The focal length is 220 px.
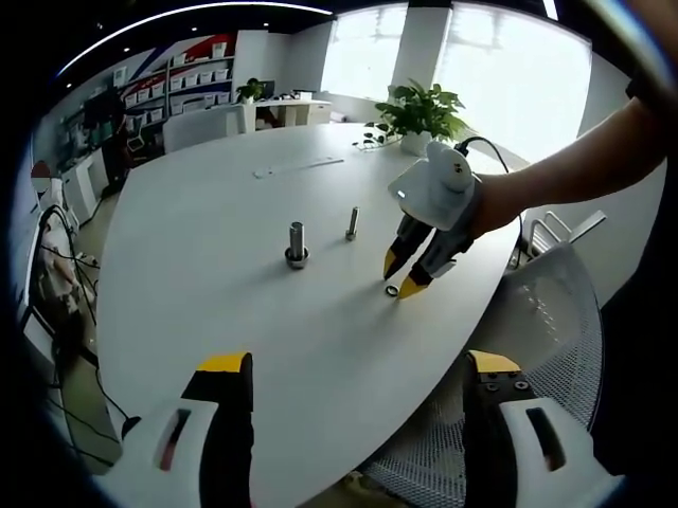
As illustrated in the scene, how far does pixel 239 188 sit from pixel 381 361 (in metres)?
0.48

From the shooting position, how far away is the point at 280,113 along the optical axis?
10.652ft

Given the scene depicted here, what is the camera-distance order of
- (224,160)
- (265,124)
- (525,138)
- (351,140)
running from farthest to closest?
(265,124)
(525,138)
(351,140)
(224,160)

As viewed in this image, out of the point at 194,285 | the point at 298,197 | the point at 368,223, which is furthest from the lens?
the point at 298,197

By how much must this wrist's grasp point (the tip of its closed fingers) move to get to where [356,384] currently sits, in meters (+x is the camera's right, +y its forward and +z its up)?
(0.002, 0.094, -0.074)

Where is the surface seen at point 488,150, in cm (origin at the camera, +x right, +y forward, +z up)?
(160.9, 202.6, 126.2)

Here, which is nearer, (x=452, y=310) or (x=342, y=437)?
(x=342, y=437)

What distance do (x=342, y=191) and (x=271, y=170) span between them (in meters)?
0.23

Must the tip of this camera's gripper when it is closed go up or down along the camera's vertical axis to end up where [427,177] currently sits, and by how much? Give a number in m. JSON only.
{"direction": "up", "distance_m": 0.128}

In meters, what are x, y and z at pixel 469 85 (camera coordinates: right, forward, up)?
(1.429, 1.790, 2.091)

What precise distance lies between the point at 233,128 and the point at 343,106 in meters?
3.30

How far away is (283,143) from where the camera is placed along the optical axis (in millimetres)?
795

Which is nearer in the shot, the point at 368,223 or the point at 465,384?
the point at 465,384

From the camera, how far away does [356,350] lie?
23.9 centimetres

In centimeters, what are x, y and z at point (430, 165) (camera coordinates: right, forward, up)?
(6.6, 16.7, 7.8)

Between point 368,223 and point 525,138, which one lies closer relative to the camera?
point 368,223

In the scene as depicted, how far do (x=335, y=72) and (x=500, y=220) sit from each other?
4529 millimetres

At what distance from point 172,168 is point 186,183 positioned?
226mm

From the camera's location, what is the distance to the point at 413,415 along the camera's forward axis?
7.44 inches

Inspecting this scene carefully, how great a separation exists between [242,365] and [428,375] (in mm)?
214

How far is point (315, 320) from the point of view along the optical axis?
261 mm

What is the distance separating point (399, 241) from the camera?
11.38 inches

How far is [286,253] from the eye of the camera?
313mm

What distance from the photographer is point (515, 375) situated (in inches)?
2.77

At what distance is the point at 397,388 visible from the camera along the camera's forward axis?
21.0 centimetres

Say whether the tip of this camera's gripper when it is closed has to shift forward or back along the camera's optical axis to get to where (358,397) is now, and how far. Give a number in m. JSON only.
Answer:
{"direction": "forward", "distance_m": 0.083}

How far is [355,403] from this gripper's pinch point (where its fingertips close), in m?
0.12
